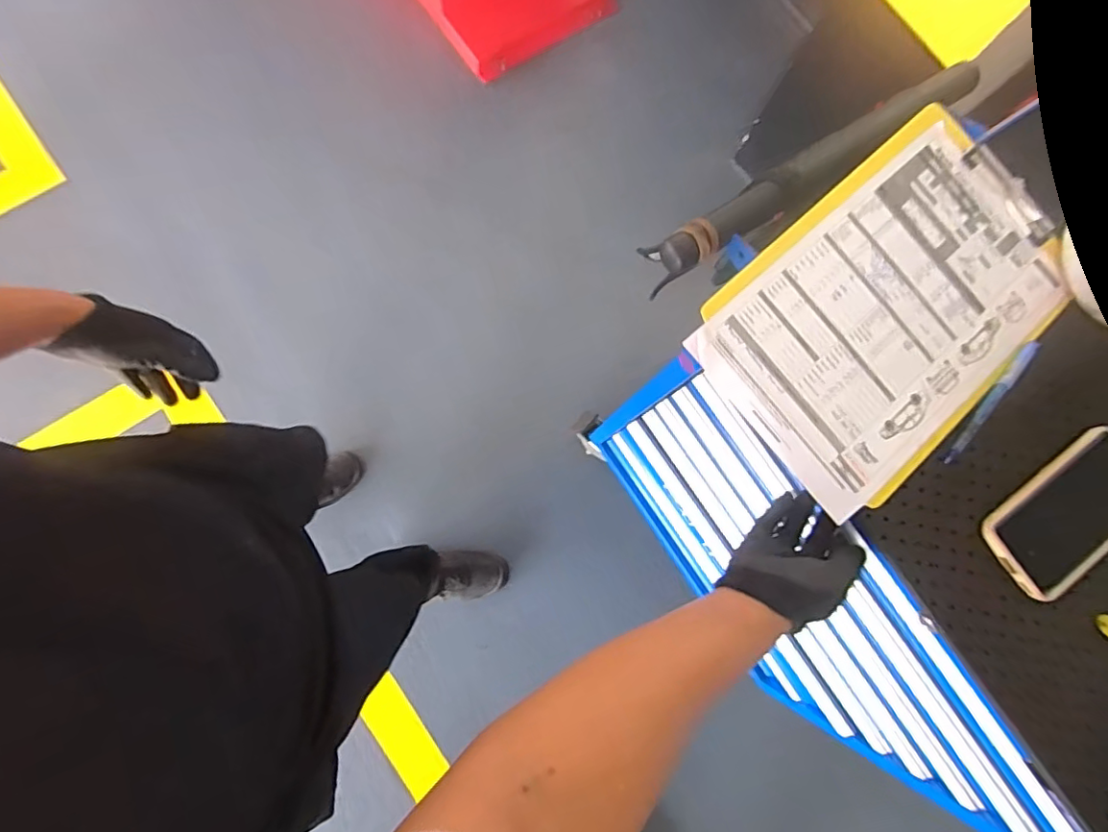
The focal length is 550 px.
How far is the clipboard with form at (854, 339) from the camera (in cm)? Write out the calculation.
Opposite edges: (773, 446), (1036, 207)
True size across the line of sight ≈ 33.0 cm
Size in the image = sqrt((1036 - 773)^2 + (446 - 207)^2) = 355 px
Depth = focal length * true size / size in the image = 550 * 33.0 / 355 = 51.1 cm
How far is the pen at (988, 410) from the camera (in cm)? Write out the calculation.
Opposite edges: (1037, 342), (943, 463)
True size across the line of sight ≈ 14.2 cm
Size in the image = sqrt((1037 - 943)^2 + (463 - 342)^2) = 153 px
Depth = focal length * true size / size in the image = 550 * 14.2 / 153 = 51.0 cm
